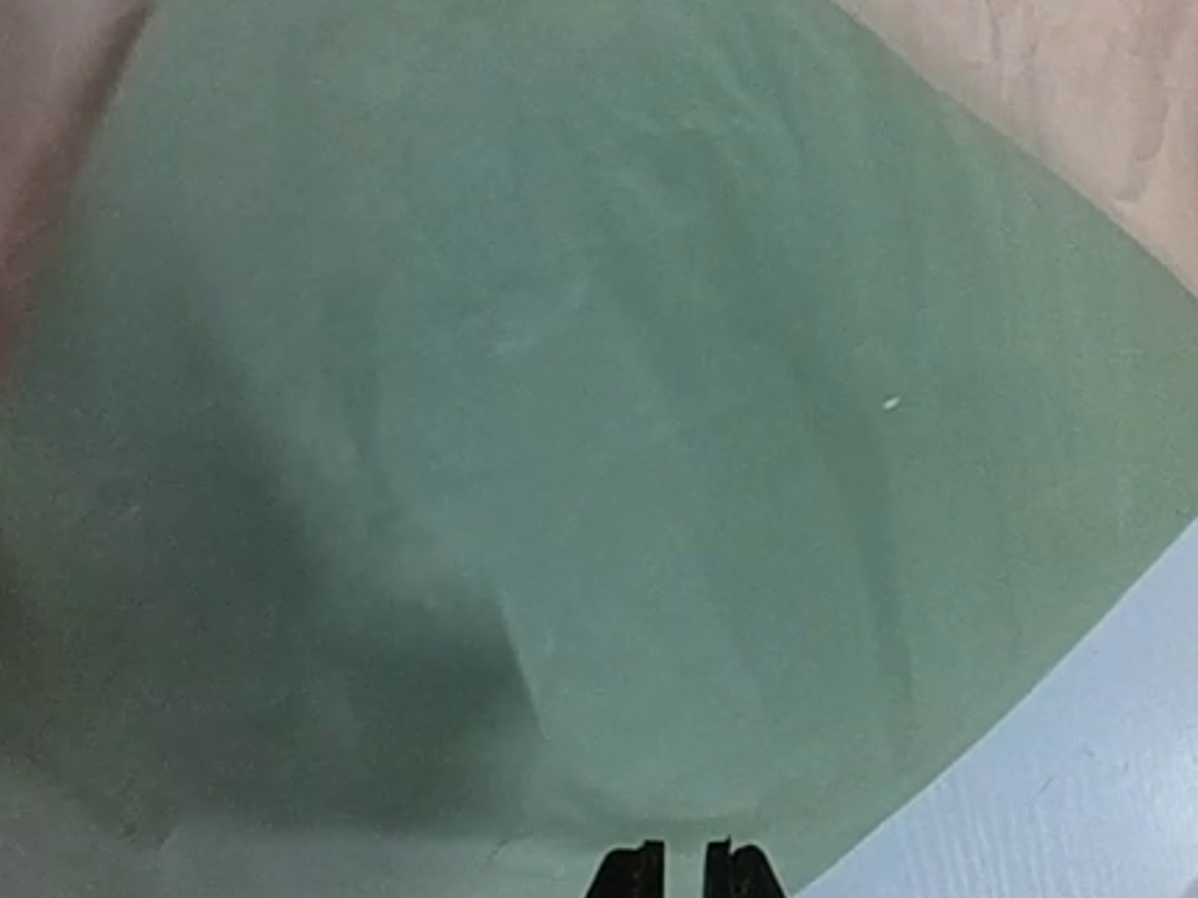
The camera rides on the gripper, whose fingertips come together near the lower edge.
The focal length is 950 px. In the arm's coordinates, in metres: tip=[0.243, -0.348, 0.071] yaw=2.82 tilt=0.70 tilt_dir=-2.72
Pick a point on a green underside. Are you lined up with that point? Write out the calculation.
Green underside: at (573, 423)
Where the gripper would land if lowered vertically: (488, 712)
Error right in the image ≈ 0.016 m
Error up in the image ≈ 0.048 m
Image right, in the arm's axes = (cos(yaw), sin(yaw)) = (cos(2.82), sin(2.82)) = (-0.949, 0.316)
Image up, in the arm's axes = (-sin(yaw), cos(yaw)) = (-0.316, -0.949)
Move = error right * image right + error up * image up = 0.016 * (-0.949, 0.316) + 0.048 * (-0.316, -0.949) = (-0.030, -0.040) m
Target = tip + move = (0.243, -0.348) + (-0.030, -0.040) = (0.213, -0.388) m
Distance to move = sqrt((-0.030)^2 + (-0.040)^2) = 0.050 m
Lined up (within 0.02 m)? 0.050 >= 0.02, so no
